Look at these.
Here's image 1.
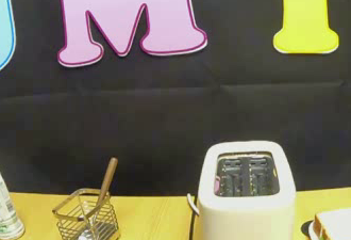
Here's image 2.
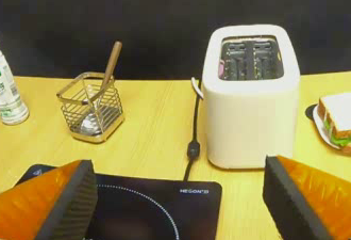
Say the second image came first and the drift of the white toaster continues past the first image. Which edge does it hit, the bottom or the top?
The bottom.

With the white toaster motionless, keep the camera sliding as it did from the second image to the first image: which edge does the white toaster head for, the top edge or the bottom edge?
The bottom edge.

